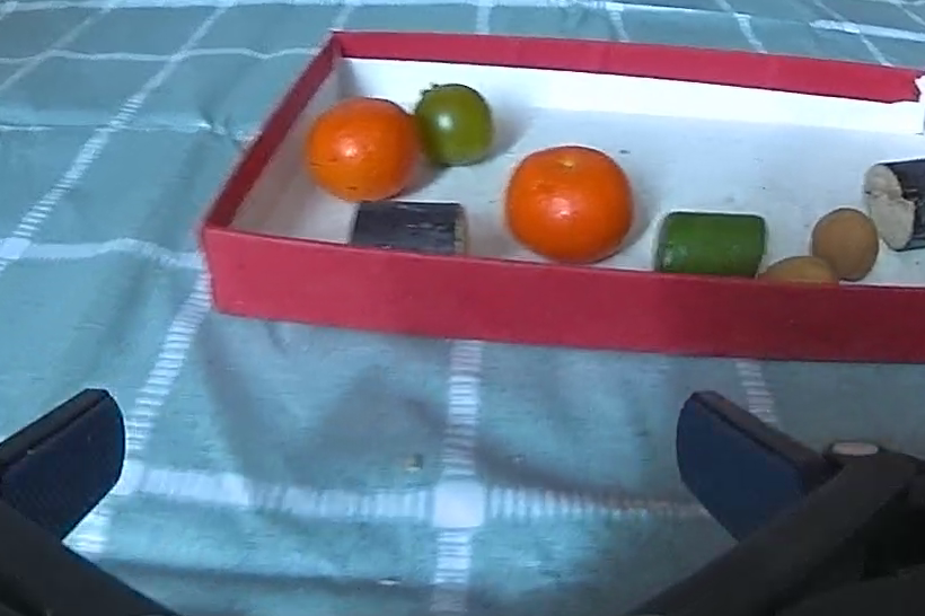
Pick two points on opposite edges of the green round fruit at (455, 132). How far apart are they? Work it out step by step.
Physical size ≈ 3.4 cm
Edge pixels: (446, 84), (462, 165)
Size in pixels = sqrt((462 - 446)^2 + (165 - 84)^2) = 83 px
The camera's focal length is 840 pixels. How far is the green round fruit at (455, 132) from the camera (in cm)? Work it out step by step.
Depth = focal length * physical size / size in pixels = 840 * 3.4 / 83 = 34.4 cm
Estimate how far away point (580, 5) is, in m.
0.563
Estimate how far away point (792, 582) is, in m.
0.066
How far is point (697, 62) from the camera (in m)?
0.392
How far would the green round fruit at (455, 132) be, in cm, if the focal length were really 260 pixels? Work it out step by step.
Depth = focal length * physical size / size in pixels = 260 * 3.4 / 83 = 10.7 cm
